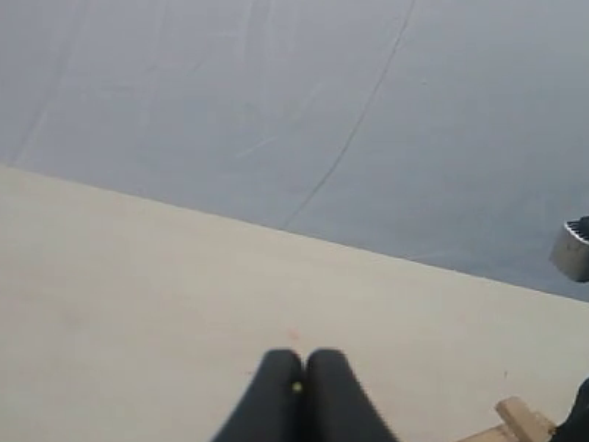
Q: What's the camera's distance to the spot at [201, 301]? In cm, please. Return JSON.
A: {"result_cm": 52.9}
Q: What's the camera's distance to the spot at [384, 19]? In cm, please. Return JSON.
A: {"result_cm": 67.2}
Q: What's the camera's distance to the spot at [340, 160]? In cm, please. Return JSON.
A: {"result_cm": 72.5}
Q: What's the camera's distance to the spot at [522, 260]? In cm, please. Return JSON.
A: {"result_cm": 74.3}
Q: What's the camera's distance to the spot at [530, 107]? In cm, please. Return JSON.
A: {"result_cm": 68.8}
